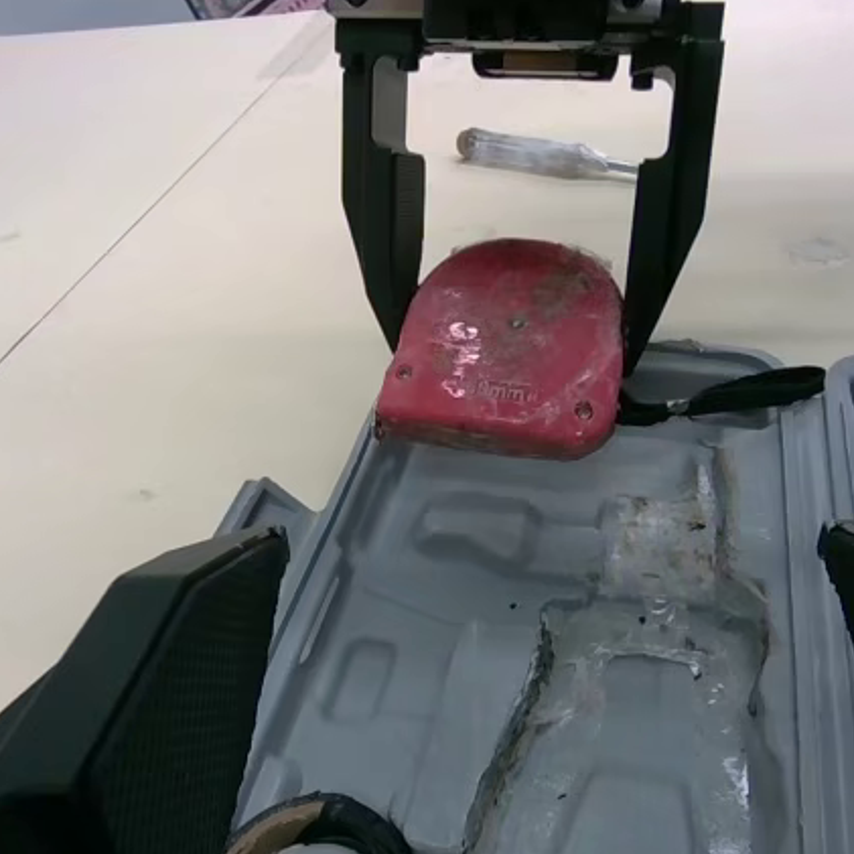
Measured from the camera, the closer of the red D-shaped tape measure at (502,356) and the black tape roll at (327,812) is the black tape roll.
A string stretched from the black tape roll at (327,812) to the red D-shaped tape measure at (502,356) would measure 0.109 m.
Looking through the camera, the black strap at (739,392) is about 0.223 m away.
